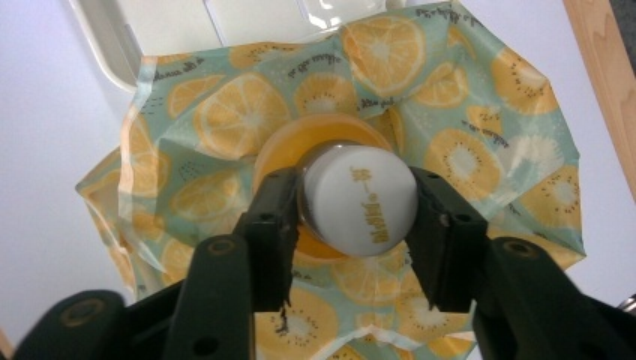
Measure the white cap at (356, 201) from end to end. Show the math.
True span ~ 3.1 cm
Opposite edges: (306, 201), (416, 201)
Span in the image = 416 - 306 = 110 px
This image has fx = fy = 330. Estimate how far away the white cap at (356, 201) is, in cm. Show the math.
Distance from the camera = focal length * true span / span in the image = 330 * 3.1 / 110 = 9.3 cm
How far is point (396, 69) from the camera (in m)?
0.193
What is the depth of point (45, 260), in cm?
21.9
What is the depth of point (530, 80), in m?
0.187
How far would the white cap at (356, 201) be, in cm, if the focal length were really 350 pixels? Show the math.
Distance from the camera = focal length * true span / span in the image = 350 * 3.1 / 110 = 9.9 cm
